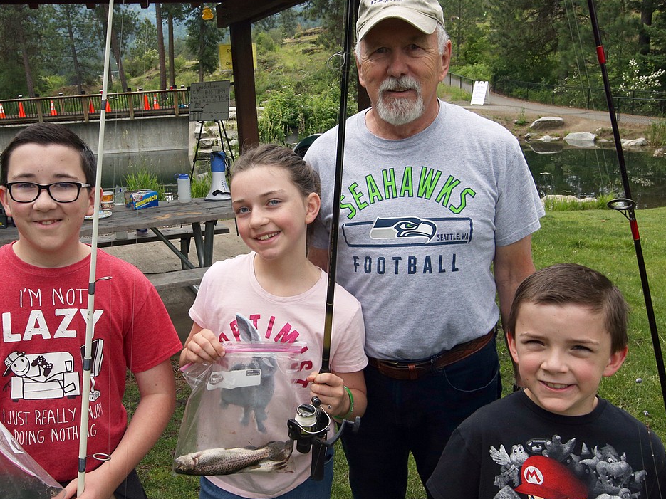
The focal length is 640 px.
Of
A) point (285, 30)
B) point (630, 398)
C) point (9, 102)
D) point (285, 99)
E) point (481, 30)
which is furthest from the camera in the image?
point (285, 30)

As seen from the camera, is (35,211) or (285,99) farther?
(285,99)

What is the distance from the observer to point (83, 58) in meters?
44.0

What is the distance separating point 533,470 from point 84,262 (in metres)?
1.17

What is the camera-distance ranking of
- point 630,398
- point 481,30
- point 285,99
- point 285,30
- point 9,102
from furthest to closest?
point 285,30 > point 481,30 > point 9,102 > point 285,99 > point 630,398

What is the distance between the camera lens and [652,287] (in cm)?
607

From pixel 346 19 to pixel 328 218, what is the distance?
0.56 meters

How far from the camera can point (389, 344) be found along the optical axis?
5.96ft

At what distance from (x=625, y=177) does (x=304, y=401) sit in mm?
973

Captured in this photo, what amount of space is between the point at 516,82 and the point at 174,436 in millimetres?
24194

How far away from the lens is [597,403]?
140 centimetres

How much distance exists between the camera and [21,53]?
4327 cm

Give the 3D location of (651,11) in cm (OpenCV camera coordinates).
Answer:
(1258, -942, 2596)

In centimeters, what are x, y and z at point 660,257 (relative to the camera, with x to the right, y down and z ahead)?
(353, 9, 702)

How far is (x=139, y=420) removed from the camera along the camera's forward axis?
1615mm

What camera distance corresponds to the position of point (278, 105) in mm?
18636

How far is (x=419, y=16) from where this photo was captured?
1.73 meters

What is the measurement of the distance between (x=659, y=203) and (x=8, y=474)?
41.2 feet

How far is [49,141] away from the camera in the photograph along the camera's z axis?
155 cm

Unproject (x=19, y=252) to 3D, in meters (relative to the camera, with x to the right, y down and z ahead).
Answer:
(-0.78, 0.01, 1.59)

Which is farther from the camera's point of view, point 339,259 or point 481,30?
point 481,30

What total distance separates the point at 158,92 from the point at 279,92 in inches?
239

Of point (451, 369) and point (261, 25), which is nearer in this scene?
point (451, 369)
